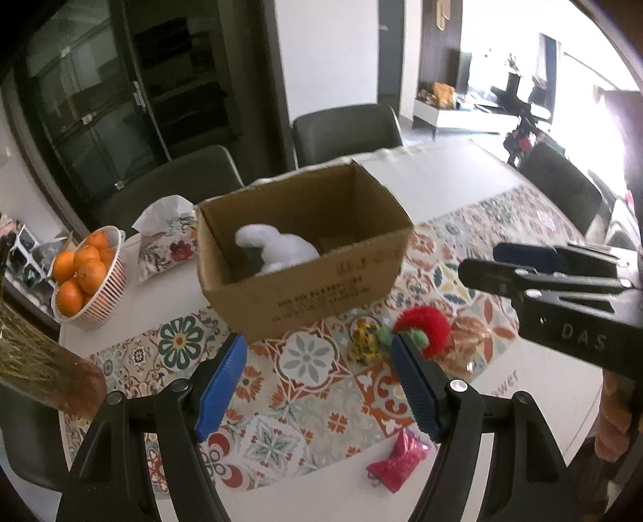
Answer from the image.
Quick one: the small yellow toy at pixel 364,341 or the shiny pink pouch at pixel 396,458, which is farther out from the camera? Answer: The small yellow toy.
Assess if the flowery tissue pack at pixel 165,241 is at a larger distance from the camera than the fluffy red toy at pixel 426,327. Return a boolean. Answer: True
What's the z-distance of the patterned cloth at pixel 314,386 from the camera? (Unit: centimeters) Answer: Approx. 30.5 cm.
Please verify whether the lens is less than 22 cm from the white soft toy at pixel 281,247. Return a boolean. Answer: False
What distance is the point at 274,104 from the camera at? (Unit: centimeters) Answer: Approx. 116.3 cm.
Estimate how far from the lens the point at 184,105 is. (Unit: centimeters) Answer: Approx. 214.0 cm.
